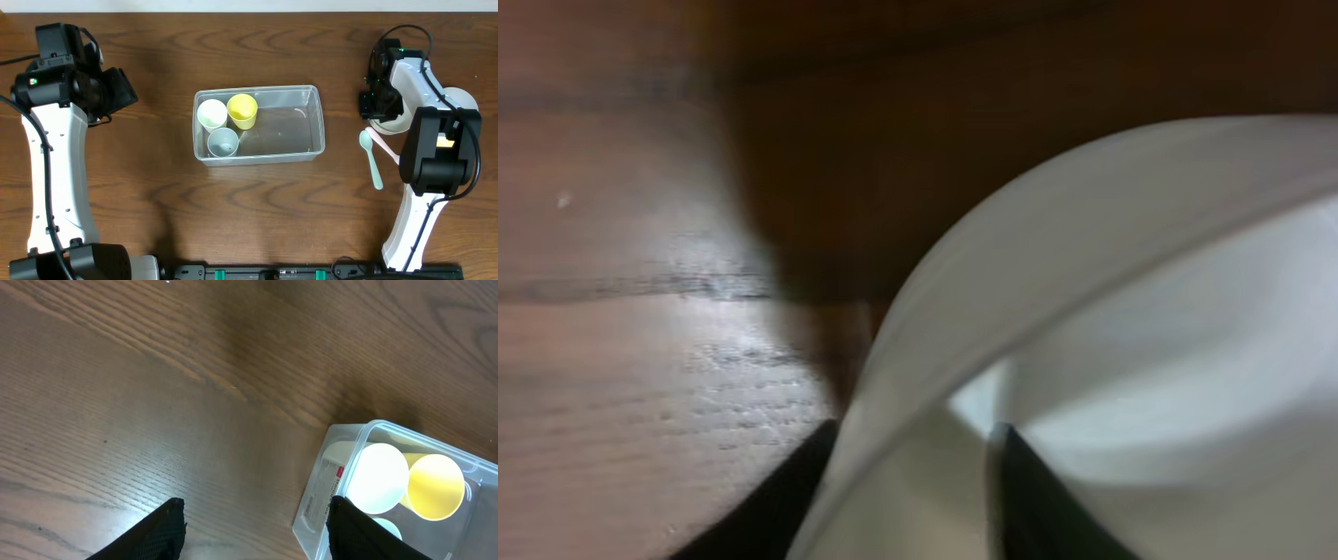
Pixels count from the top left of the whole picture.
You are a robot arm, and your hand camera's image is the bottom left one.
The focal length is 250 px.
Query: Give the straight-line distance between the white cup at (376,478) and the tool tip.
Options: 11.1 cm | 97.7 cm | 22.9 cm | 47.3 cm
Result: 22.9 cm
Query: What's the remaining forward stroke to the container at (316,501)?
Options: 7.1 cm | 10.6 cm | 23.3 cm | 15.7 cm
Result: 15.7 cm
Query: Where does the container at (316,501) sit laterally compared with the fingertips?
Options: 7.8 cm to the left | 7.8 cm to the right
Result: 7.8 cm to the right
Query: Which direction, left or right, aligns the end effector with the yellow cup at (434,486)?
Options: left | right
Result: right
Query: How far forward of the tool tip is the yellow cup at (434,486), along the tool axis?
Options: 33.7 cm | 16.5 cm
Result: 16.5 cm
